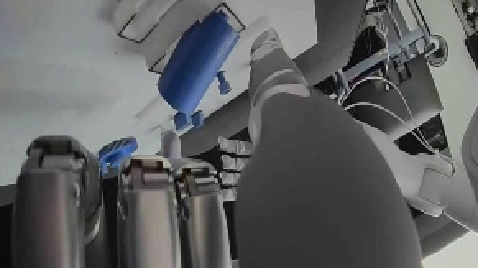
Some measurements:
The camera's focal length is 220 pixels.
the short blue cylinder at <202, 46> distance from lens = 13.4cm
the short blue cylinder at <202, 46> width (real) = 3.0cm
